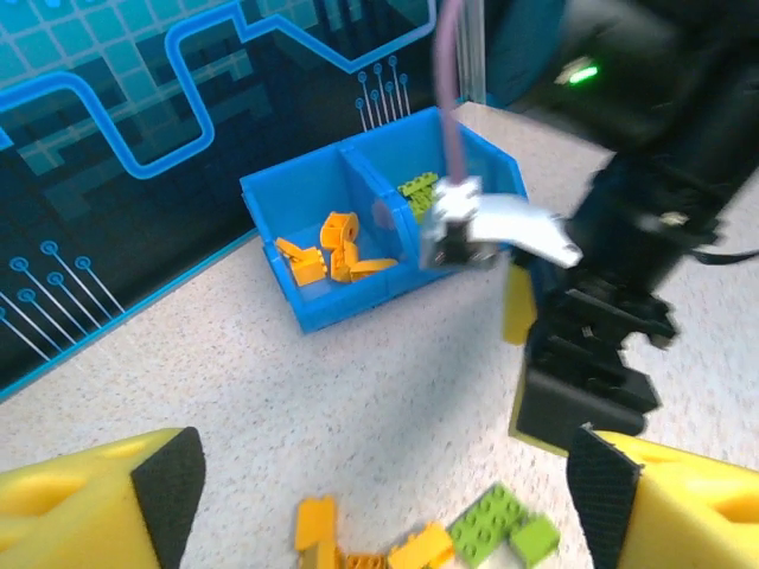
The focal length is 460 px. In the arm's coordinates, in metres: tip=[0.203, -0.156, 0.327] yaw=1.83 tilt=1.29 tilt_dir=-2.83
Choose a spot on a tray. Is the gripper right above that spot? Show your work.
Tray: pixel (314, 302)
Where the gripper would land: below the image
Offset right in the image ≈ -0.124 m
Offset up in the image ≈ 0.311 m
Image right, in the arm's axes = (cos(yaw), sin(yaw)) = (cos(1.83), sin(1.83)) = (-0.256, 0.967)
Image up, in the arm's axes = (-sin(yaw), cos(yaw)) = (-0.967, -0.256)
Move = offset right × image right + offset up × image up = -0.124 × (-0.256, 0.967) + 0.311 × (-0.967, -0.256) = (-0.269, -0.200) m
Goal = tip + move = (0.203, -0.156) + (-0.269, -0.200) = (-0.066, -0.356) m
Length of the move = √((-0.269)² + (-0.200)²) = 0.335 m
Lined up (within 0.02 m)? 0.335 ≥ 0.02, so no
